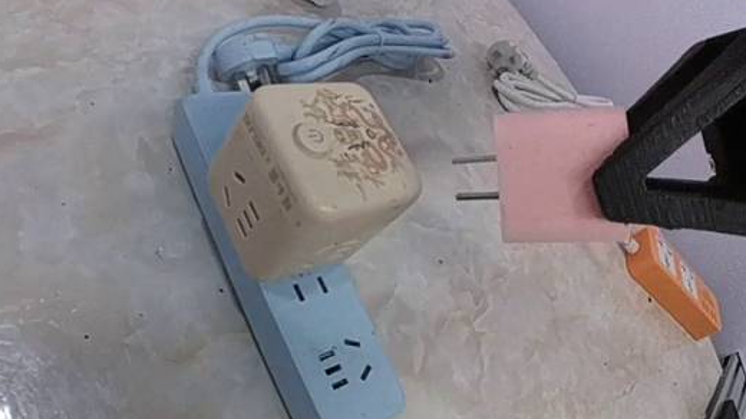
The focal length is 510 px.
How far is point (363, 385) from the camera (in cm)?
20.7
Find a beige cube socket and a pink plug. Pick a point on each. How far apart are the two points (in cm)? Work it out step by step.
Beige cube socket: at (314, 178), depth ≈ 16.2 cm
Pink plug: at (553, 178), depth ≈ 13.6 cm
Difference across the image ≈ 7.0 cm
Depth difference = 16.2 − 13.6 = 2.6 cm
Distance = √(difference across the image² + depth difference²) = √(7.0² + 2.6²) = 7.5 cm
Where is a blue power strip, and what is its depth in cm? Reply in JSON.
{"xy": [336, 372], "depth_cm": 20.3}
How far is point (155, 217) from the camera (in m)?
0.226
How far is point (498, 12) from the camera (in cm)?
53.9
